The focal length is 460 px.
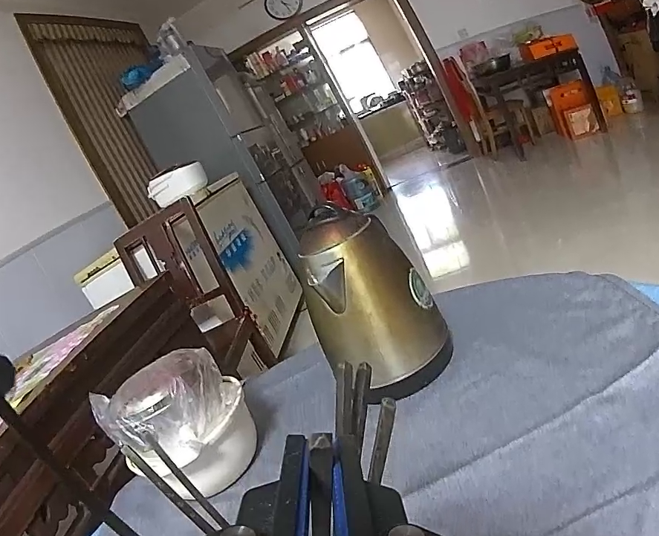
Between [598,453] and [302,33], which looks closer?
[598,453]

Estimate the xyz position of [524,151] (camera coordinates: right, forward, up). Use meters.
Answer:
(1.696, 3.676, 1.060)

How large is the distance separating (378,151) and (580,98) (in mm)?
2201

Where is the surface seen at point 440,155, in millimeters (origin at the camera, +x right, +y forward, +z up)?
(1179, 4677, 1218)

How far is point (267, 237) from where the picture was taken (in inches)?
105.96

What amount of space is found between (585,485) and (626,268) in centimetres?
156.8

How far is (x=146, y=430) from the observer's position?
455mm

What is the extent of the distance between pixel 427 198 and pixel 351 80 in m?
1.758

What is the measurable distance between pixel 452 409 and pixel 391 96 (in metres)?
4.509

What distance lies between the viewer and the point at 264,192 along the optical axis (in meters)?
2.857

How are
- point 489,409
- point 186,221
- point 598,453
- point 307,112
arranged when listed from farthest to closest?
1. point 307,112
2. point 186,221
3. point 489,409
4. point 598,453

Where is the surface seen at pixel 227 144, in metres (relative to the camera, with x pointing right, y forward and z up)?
(-0.637, 2.794, 0.796)

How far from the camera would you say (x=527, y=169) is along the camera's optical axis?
3.169m

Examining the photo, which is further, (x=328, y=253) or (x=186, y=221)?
(x=186, y=221)

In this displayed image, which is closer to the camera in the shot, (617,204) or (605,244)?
(605,244)

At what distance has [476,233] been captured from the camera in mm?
2521

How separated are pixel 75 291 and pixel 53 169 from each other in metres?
0.691

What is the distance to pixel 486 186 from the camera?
3233 mm

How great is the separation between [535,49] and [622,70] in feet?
4.487

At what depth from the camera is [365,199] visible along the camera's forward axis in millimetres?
4204

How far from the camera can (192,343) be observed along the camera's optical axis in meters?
0.970

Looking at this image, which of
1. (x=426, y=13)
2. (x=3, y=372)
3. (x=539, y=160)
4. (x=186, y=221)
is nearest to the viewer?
(x=3, y=372)

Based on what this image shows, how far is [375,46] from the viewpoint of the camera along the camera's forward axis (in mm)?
4283
